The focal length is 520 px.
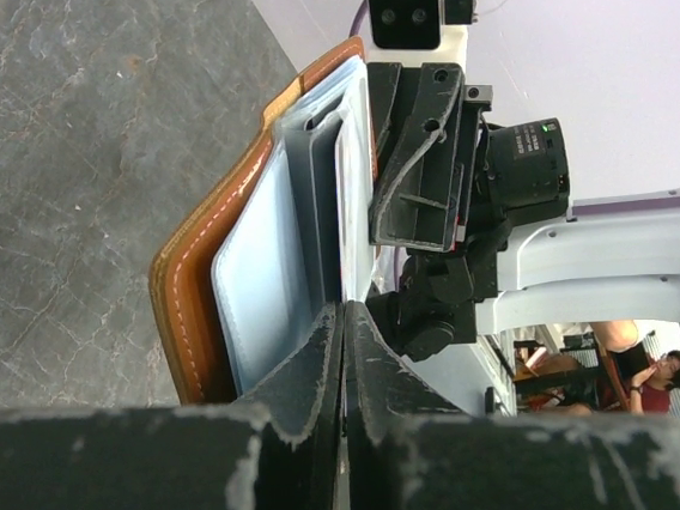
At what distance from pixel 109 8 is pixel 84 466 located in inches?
17.57

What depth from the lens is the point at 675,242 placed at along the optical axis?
14.58 inches

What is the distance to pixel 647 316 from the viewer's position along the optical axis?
1.376 ft

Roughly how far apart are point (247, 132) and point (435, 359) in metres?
0.414

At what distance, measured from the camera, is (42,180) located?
306 mm

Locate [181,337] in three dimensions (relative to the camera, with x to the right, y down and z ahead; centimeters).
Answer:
(-2.9, 1.5, 9.4)

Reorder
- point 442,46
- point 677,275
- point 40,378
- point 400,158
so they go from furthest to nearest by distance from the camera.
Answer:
1. point 677,275
2. point 442,46
3. point 40,378
4. point 400,158

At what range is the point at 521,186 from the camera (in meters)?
0.344

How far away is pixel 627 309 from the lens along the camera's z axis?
420 mm

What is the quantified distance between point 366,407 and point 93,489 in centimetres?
4.8

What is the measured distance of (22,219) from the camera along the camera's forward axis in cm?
28.8

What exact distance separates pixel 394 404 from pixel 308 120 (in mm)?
91

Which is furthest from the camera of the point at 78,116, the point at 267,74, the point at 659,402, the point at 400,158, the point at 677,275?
the point at 659,402

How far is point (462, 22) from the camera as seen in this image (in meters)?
0.295

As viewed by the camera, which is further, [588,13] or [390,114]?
[588,13]

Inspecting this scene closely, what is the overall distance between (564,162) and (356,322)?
0.270 metres

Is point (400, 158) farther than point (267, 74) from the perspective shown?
No

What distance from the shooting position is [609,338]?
1148mm

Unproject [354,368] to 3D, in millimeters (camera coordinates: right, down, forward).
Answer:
(3, 20, 93)

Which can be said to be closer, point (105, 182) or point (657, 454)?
point (657, 454)

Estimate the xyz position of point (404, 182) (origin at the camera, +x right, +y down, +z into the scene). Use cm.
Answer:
(3.1, -3.5, 25.1)

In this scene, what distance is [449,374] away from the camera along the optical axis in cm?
75.8

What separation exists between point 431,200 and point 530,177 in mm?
109
